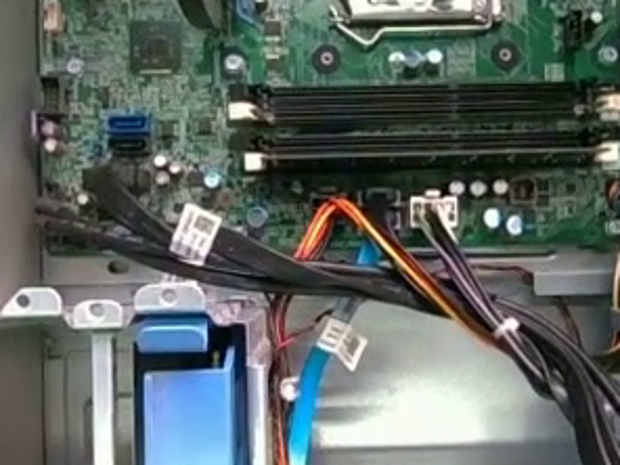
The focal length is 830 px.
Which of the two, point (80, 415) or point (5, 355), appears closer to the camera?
point (5, 355)

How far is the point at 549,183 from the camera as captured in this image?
0.35 metres

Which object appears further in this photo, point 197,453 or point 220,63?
point 220,63

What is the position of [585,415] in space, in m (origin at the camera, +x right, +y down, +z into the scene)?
(0.087, 0.058, 0.259)

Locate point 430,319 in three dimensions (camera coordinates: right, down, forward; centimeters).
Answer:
(5.3, 3.8, 36.2)

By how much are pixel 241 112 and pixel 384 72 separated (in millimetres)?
64

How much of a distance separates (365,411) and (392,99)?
0.13 meters

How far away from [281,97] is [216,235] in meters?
0.09

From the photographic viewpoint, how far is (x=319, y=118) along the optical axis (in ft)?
1.11

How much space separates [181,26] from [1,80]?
81 mm

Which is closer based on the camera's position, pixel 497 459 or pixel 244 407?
pixel 244 407

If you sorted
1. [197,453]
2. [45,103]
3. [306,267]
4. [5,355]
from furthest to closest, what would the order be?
[45,103] > [5,355] > [306,267] > [197,453]

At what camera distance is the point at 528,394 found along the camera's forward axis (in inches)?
14.19

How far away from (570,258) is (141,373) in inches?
8.46

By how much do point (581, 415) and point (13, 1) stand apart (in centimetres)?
25.7

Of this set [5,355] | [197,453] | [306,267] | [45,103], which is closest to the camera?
[197,453]

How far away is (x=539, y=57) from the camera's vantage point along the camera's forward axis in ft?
1.15

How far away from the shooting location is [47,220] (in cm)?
30.7

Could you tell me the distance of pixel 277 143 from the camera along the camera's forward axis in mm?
337

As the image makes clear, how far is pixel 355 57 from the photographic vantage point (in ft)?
1.14

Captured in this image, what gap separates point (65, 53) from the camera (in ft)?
1.15

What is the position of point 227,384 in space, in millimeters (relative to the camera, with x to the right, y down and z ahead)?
(-20, 38, 205)

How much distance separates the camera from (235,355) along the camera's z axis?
21.6cm
